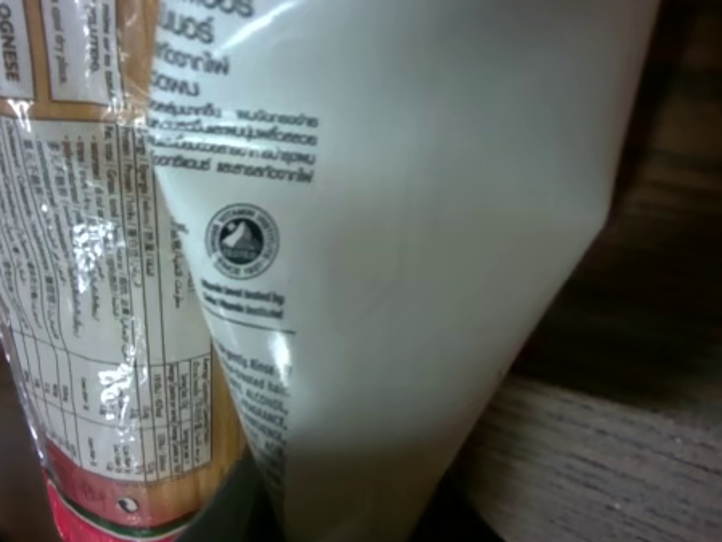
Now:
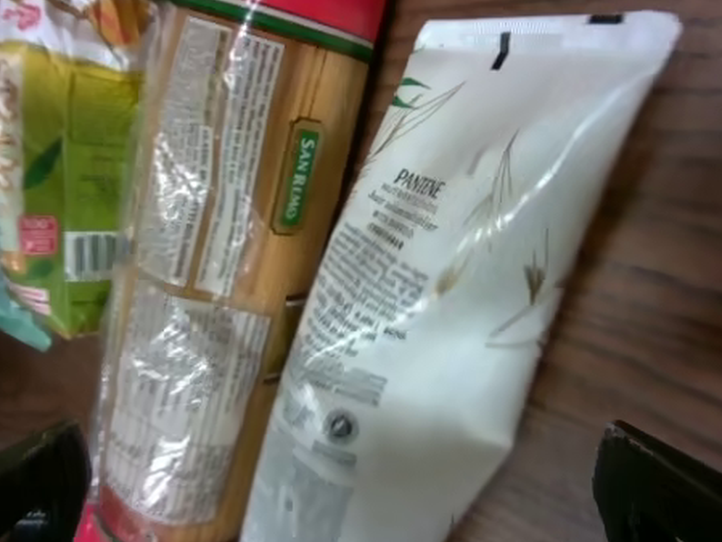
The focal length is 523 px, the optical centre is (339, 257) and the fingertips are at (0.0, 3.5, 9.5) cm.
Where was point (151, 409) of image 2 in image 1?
[61, 324]
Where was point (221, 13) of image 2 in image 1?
out of view
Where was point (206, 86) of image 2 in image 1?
out of view
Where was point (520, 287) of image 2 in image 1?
out of view
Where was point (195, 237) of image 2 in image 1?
out of view
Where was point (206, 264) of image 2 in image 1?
[61, 47]
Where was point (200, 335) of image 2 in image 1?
[90, 183]
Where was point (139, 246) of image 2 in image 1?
out of view
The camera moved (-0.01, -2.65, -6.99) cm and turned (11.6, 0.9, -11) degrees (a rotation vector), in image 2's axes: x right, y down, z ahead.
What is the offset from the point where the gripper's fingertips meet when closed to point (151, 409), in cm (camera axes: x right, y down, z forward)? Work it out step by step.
In image 1: (61, 324)
Lens distortion: small
Corrected for the turn = (61, 324) rotated by (-11.6, -0.9, 11) degrees = (21, 377)
Shift in x = 21 − 151 = -130 px
Pixels from centre = 21 − 339 = -318 px
Depth = (focal length × move right − pixels from centre × move ahead) ÷ shift = (523 × (-0.01) − (-318) × (-6.99)) ÷ (-130) = (-5.23 − 2222.82) ÷ (-130) = -2228.05 ÷ (-130) = 17.1 cm
Right of the camera = (x − centre x) × depth ÷ focal length = (151 − 339) × 17.1 ÷ 523 = -6.1 cm
Down from the camera = (y − centre y) × depth ÷ focal length = (409 − 257) × 17.1 ÷ 523 = 5.0 cm
From the fingertips = (right, down, depth) − fingertips = (-6.1, 5.0, 17.1) − (0.0, 3.5, 9.5) = (-6.1, 1.5, 7.6) cm
Is that point where the fingertips would close? no
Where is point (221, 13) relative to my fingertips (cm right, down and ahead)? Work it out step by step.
In image 1: out of view, so can't triangulate
Depth by eye ≈ 13.7 cm
Right of the camera = (x − centre x) × depth ÷ focal length = (221 − 339) × 13.7 ÷ 523 = -3.1 cm
Down from the camera = (y − centre y) × depth ÷ focal length = (13 − 257) × 13.7 ÷ 523 = -6.4 cm
From the fingertips = (right, down, depth) − fingertips = (-3.1, -6.4, 13.7) − (0.0, 3.5, 9.5) = (-3.1, -9.9, 4.2) cm
Is that point where the fingertips would close? no
